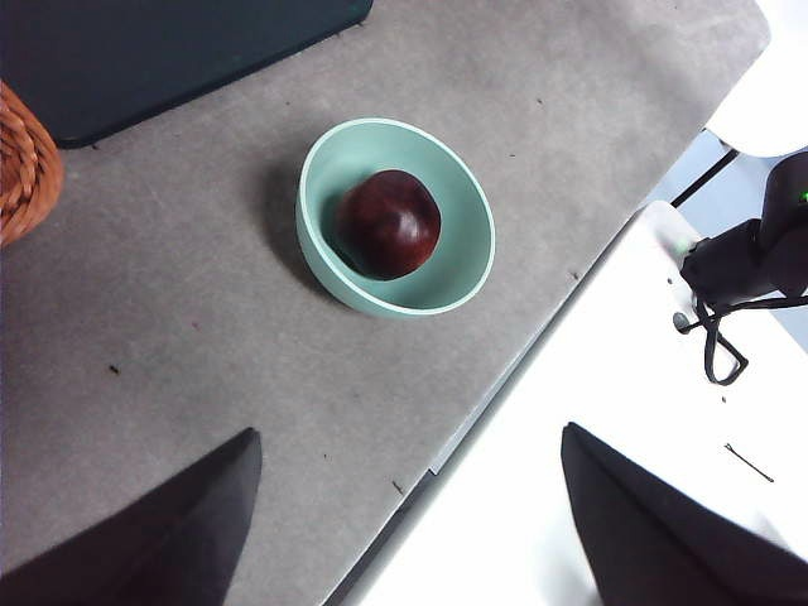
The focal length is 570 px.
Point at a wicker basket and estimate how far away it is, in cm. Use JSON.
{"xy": [32, 173], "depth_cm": 22.9}
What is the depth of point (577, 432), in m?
0.114
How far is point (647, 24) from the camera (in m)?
0.620
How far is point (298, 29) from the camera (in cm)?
39.1
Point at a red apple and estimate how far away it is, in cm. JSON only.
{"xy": [388, 217], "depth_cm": 31.1}
